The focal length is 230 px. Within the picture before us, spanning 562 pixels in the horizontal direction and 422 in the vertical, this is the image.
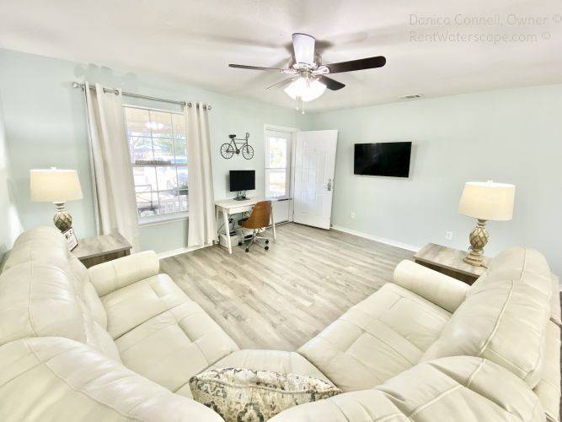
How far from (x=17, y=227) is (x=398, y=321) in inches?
125

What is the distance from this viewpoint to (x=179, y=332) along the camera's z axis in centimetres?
131

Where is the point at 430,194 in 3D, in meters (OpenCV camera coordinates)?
(2.26, -0.25, 3.51)

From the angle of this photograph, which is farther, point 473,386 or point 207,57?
point 207,57

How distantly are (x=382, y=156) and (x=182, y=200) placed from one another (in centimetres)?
326

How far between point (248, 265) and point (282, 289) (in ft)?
2.39

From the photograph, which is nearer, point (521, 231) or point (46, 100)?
point (46, 100)

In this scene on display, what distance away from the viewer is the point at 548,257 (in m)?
2.77

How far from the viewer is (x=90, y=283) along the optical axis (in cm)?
154

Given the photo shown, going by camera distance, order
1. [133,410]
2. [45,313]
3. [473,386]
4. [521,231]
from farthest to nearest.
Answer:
[521,231], [45,313], [473,386], [133,410]

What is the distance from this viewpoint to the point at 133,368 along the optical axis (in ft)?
3.53

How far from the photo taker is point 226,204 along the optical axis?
3.56 m

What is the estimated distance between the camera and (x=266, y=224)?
367 centimetres

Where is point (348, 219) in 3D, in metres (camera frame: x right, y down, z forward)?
(1.33, 0.16, 4.55)

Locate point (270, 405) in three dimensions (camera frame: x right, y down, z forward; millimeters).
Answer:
(-30, 535, 638)

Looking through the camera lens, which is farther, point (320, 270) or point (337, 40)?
point (320, 270)

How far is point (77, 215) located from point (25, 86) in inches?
51.1

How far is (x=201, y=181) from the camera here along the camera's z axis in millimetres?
3371

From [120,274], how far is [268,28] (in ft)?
6.83

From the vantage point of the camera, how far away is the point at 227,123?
3.64m

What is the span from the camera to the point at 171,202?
3.34 m

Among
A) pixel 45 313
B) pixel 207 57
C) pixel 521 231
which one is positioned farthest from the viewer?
pixel 521 231

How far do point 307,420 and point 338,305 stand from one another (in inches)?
76.6
